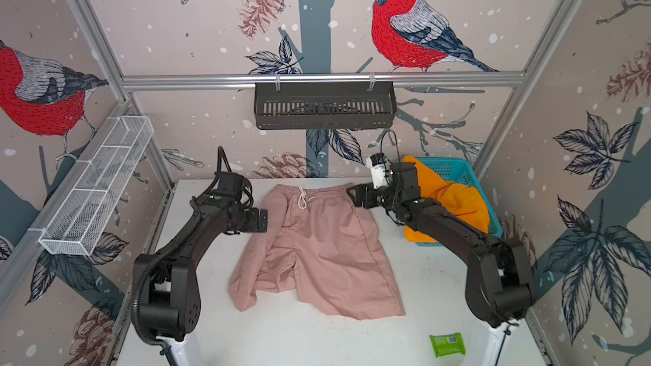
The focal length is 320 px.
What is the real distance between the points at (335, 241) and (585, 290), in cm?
63.2
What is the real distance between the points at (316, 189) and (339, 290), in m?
0.421
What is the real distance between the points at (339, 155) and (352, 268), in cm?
45.4
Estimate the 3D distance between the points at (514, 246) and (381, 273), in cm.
45.7
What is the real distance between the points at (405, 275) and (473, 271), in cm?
44.5
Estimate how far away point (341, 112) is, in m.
1.068
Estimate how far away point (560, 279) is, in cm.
83.2
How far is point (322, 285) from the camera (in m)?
0.927
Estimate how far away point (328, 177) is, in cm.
125.8
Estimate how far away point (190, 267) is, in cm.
50.0
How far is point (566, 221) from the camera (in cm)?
80.1
